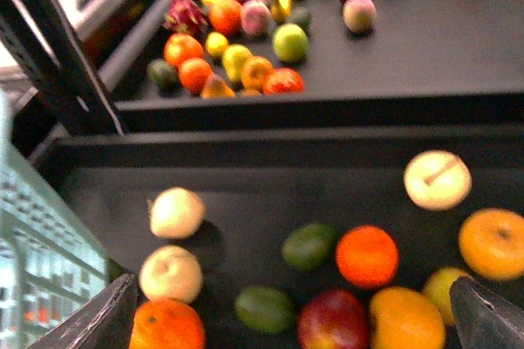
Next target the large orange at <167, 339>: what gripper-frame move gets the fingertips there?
11.3 centimeters left; 28.4 centimeters down; 22.5 centimeters forward

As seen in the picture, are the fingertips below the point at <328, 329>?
no

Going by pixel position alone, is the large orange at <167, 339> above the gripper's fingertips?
no

